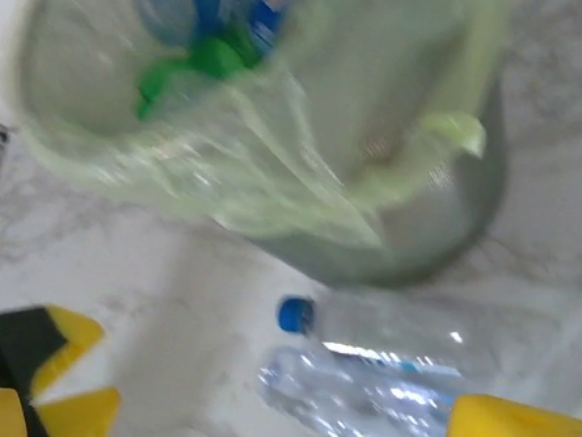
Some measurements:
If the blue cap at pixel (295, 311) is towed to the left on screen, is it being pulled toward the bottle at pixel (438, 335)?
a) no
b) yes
a
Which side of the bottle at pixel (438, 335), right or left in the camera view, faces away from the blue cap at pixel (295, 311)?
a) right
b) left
a
